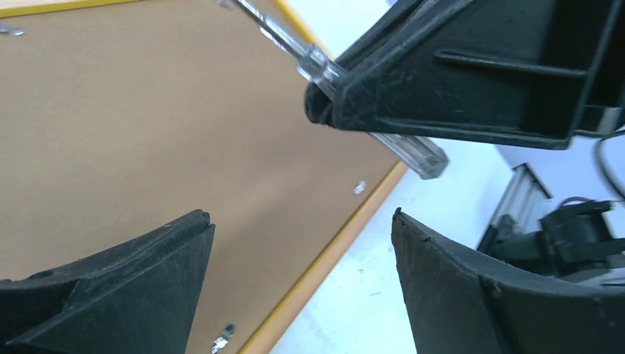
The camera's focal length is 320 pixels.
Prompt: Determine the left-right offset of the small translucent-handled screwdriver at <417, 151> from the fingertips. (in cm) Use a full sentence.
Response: Centering the tool tip on the small translucent-handled screwdriver at <417, 151> calls for a sideways translation of 4.5cm to the right.

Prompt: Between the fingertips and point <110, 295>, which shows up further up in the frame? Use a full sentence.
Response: The fingertips are further up in the frame.

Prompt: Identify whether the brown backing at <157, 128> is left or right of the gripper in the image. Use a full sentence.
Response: Horizontally, the brown backing at <157, 128> is offset from the gripper to the left.

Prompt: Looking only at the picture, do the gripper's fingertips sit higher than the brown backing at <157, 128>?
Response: No.

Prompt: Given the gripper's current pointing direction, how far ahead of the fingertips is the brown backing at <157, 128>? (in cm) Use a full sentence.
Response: Projected onto the approach axis, the distance from the fingertips to the brown backing at <157, 128> comes to 12.4cm.

